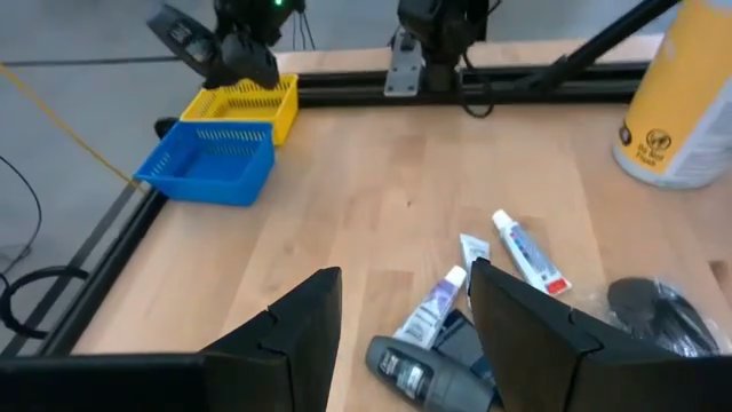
How does the arm need to move the fingertips, in the gripper frame, to reach the large white-lidded yellow cup (m)? -> right 0.283 m; up 0.031 m; forward 0.270 m
